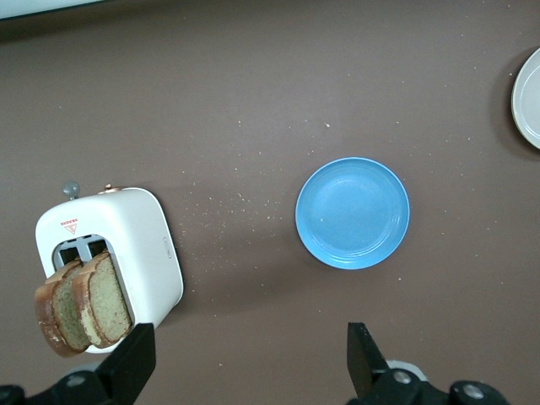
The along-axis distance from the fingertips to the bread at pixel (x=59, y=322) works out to 21.0cm.
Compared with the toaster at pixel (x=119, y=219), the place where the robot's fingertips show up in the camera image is lower.
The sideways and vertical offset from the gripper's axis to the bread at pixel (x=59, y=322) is 24.2cm left and 9.4cm down.
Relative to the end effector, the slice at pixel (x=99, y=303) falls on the left.
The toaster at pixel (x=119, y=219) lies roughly 34.5cm from the fingertips.
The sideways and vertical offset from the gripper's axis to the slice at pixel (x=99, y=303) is 20.0cm left and 7.6cm down.
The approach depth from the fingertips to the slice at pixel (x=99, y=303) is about 22.4cm.
